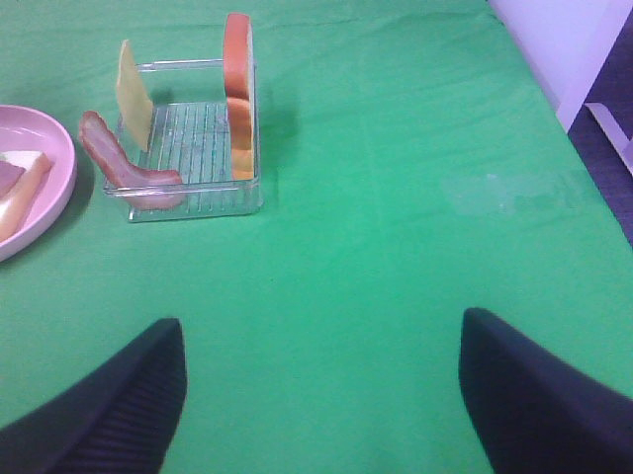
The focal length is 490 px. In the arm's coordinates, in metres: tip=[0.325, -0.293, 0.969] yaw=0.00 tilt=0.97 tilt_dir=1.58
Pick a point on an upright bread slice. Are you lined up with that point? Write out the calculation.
Upright bread slice: pixel (238, 99)
Where the gripper would land if lowered vertically: below the image
Offset right in the image ≈ -0.062 m
Offset up in the image ≈ 0.277 m
Image right, in the arm's axes = (cos(yaw), sin(yaw)) = (cos(0.00), sin(0.00)) = (1.000, 0.000)
Image up, in the arm's axes = (-sin(yaw), cos(yaw)) = (0.000, 1.000)
Move = offset right × image right + offset up × image up = -0.062 × (1.000, 0.000) + 0.277 × (0.000, 1.000) = (-0.062, 0.277) m
New position = tip + move = (0.325, -0.293) + (-0.062, 0.277) = (0.263, -0.016) m
Length of the move = √((-0.062)² + 0.277²) = 0.284 m
Lined up (within 0.02 m)? 0.284 ≥ 0.02, so no
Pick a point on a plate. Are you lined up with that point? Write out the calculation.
Plate: pixel (54, 182)
Where the gripper would land if lowered vertically: below the image
Offset right in the image ≈ -0.245 m
Offset up in the image ≈ 0.259 m
Image right, in the arm's axes = (cos(yaw), sin(yaw)) = (cos(0.00), sin(0.00)) = (1.000, 0.000)
Image up, in the arm's axes = (-sin(yaw), cos(yaw)) = (0.000, 1.000)
Move = offset right × image right + offset up × image up = -0.245 × (1.000, 0.000) + 0.259 × (0.000, 1.000) = (-0.245, 0.259) m
New position = tip + move = (0.325, -0.293) + (-0.245, 0.259) = (0.080, -0.034) m
Length of the move = √((-0.245)² + 0.259²) = 0.357 m
Lined up (within 0.02 m)? 0.357 ≥ 0.02, so no
